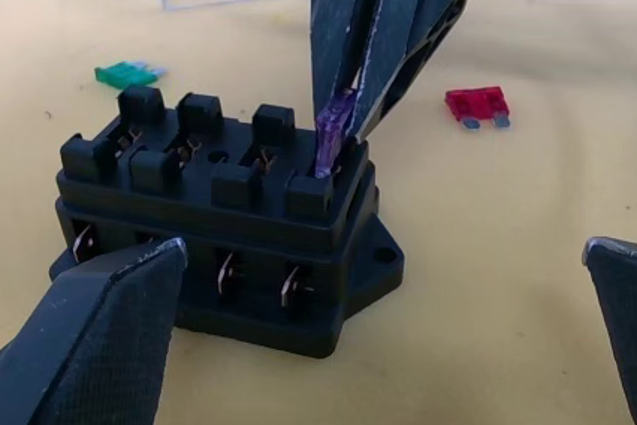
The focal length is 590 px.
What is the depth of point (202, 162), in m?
0.137
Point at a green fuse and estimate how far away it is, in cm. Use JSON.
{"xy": [123, 74], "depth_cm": 22.4}
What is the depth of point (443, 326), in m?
0.136
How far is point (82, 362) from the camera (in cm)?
6.4
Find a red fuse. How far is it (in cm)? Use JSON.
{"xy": [477, 104], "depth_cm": 20.8}
